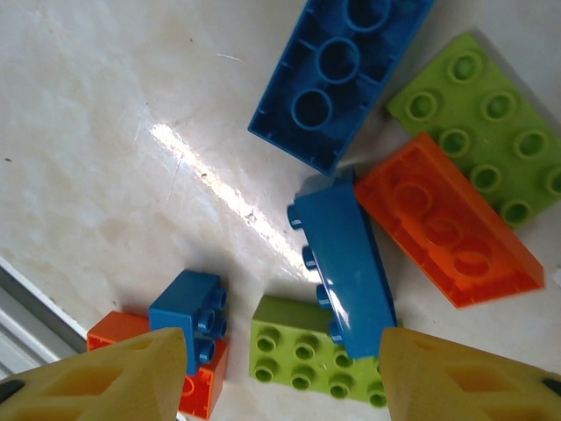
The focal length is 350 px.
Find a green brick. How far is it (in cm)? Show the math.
Pixel: (462, 101)
Opposite edges: (425, 69), (554, 202)
Size in pixels = √((554 - 425)² + (202 - 69)²) = 185 px
Actual size ≈ 6.2 cm
Distance from the camera = focal length × actual size / size in pixels = 350 × 6.2 / 185 = 11.7 cm
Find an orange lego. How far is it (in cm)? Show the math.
Pixel: (417, 195)
Opposite edges: (417, 263), (486, 202)
Size in pixels = √((486 - 417)² + (263 - 202)²) = 92 px
Actual size ≈ 3.2 cm
Distance from the camera = focal length × actual size / size in pixels = 350 × 3.2 / 92 = 12.2 cm
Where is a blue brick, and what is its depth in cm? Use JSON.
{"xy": [345, 48], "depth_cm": 10.4}
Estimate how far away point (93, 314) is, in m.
0.187
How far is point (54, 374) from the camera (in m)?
0.066
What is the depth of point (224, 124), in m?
0.138
